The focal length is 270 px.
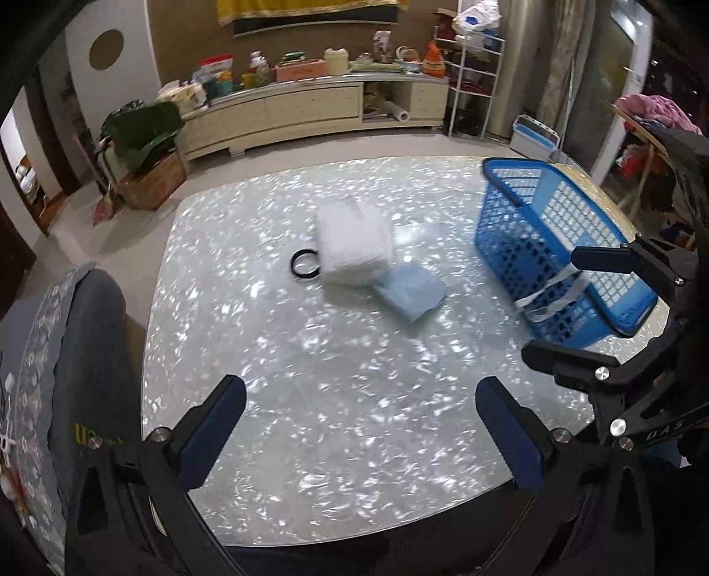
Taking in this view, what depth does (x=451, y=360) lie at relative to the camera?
0.283 meters

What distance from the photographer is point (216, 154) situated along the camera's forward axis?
1.390 metres

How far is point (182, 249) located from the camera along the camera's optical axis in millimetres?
371

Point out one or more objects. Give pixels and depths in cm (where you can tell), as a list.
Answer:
- white wire rack [474,84]
- pearly white table [275,354]: 28.4 cm
- cardboard box [150,181]: 100.4 cm
- folded white towel [354,244]: 32.3 cm
- black hair ring [305,264]
- blue mesh basket [553,247]

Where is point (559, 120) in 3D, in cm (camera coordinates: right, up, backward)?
(156.4, 136.5, -131.5)

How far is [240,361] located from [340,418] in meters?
0.128

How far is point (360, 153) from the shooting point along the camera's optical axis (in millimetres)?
1352

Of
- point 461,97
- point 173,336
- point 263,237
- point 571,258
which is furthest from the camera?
point 461,97

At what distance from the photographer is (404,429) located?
0.796ft

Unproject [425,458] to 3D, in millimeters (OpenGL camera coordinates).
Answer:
(66, -158, -225)

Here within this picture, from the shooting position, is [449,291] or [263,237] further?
[263,237]

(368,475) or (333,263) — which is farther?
(333,263)

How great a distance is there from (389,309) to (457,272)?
0.115 metres

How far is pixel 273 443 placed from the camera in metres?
0.231

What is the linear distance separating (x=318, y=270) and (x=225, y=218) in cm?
21.3

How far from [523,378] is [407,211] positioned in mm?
301

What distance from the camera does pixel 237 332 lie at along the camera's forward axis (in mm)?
296

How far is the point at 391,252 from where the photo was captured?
324 mm
